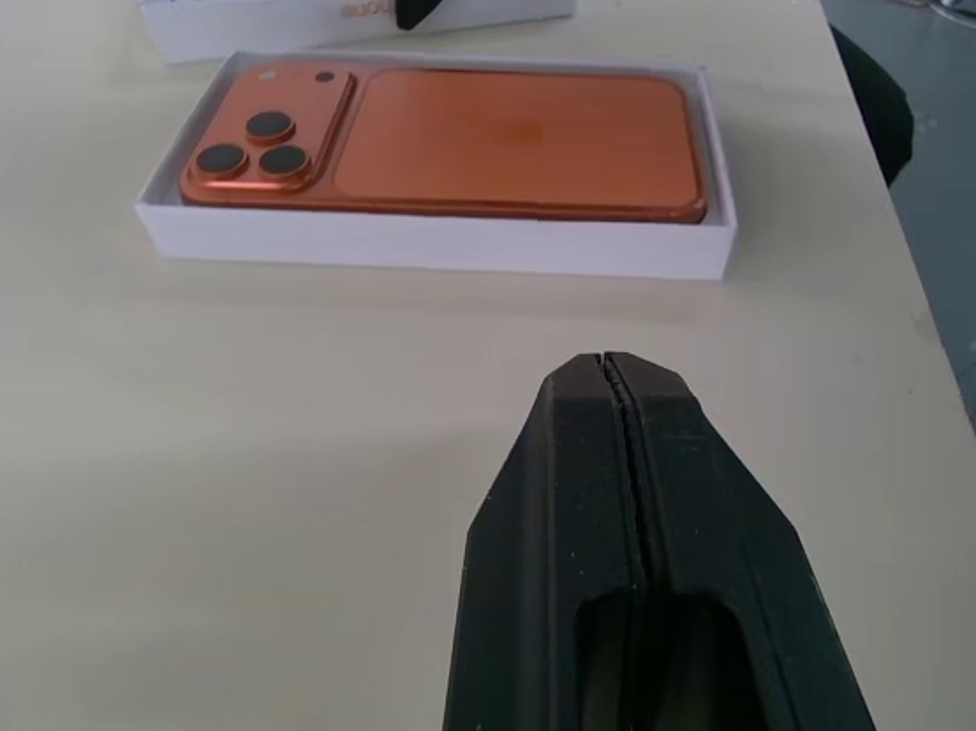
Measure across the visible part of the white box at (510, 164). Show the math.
Physical size ≈ 17.2 cm
Opposite edges: (168, 150), (726, 173)
Apparent size = √((726 − 168)² + (173 − 150)²) = 558 px
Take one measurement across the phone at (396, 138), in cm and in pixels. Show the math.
Physical size ≈ 15.3 cm
Opposite edges: (207, 130), (698, 151)
Apparent size = √((698 − 207)² + (151 − 130)²) = 491 px
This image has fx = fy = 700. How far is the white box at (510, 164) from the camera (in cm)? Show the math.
Distance = focal length × physical size ÷ apparent size = 700 × 17.2 ÷ 558 = 21.6 cm
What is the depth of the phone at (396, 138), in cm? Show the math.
Distance = focal length × physical size ÷ apparent size = 700 × 15.3 ÷ 491 = 21.8 cm
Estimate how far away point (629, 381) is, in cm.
8.2
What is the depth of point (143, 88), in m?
0.273
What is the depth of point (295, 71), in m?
0.236
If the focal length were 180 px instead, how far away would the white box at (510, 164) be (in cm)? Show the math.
Distance = focal length × physical size ÷ apparent size = 180 × 17.2 ÷ 558 = 5.5 cm
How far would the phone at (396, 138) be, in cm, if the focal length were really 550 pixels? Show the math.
Distance = focal length × physical size ÷ apparent size = 550 × 15.3 ÷ 491 = 17.1 cm
